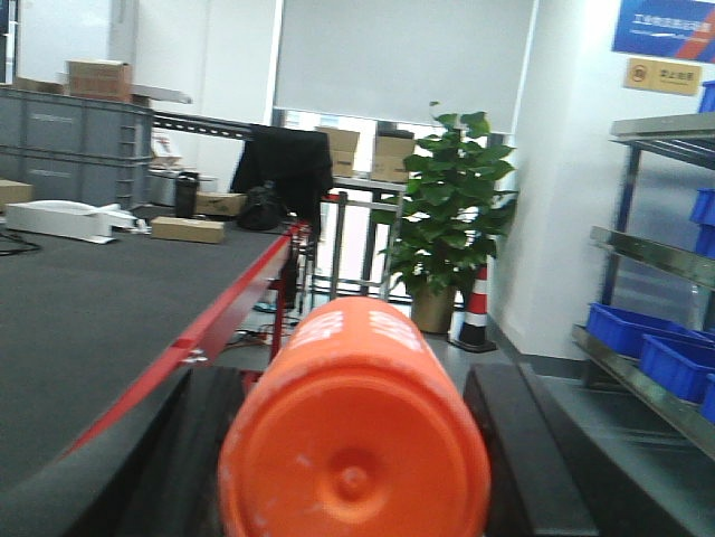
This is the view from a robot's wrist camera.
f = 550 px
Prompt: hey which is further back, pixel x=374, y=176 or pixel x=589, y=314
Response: Pixel x=374, y=176, it's more distant.

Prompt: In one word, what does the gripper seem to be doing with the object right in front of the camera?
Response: Holding

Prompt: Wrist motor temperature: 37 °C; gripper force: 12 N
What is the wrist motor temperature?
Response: 37 °C

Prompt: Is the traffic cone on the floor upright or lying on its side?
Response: The traffic cone is standing upright.

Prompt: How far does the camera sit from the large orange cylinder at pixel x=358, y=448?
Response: Roughly 0.1 meters.

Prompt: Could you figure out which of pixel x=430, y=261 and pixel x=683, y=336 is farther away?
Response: Pixel x=430, y=261 is the more distant one.

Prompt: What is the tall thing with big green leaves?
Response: It is a leafy potted plant.

